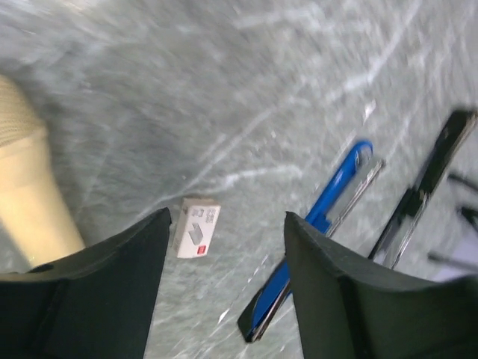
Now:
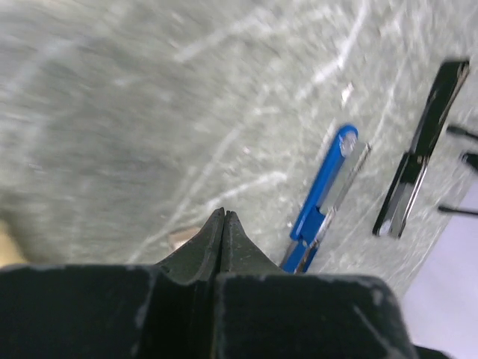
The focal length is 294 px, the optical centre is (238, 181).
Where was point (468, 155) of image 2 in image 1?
[462, 210]
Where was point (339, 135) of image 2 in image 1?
[355, 148]
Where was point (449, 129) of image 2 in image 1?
[450, 177]
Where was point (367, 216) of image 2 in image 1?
[365, 243]
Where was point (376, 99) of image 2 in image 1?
[393, 123]
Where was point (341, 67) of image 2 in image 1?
[369, 82]
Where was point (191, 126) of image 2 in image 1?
[232, 93]
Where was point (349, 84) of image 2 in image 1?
[373, 101]
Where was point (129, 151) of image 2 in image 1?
[172, 98]
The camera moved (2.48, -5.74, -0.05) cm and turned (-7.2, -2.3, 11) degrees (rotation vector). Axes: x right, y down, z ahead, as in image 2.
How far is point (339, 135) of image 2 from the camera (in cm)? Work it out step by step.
Same point in image 1: (355, 148)
Lens distortion: small
Without the rotation = (355, 148) rotated by (7.2, 2.3, -11) degrees = (360, 85)
Shift in y = 85 - 135 = -50 px
Pixels from centre = 85 - 181 = -96 px
Depth = (focal length · move down - pixels from centre · move ahead) / shift = (294 · (-5.74) - (-96) · (-0.05)) / (-50) = (-1687.56 - 4.8) / (-50) = -1692.36 / (-50) = 33.8 cm
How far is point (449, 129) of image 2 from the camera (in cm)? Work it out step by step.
Same point in image 1: (450, 177)
Lens distortion: small
Without the rotation = (450, 177) rotated by (7.2, 2.3, -11) degrees = (464, 95)
Shift in y = 95 - 129 = -34 px
Pixels from centre = 95 - 181 = -86 px
Depth = (focal length · move down - pixels from centre · move ahead) / shift = (294 · (-5.74) - (-86) · (-0.05)) / (-34) = (-1687.56 - 4.3) / (-34) = -1691.86 / (-34) = 49.8 cm
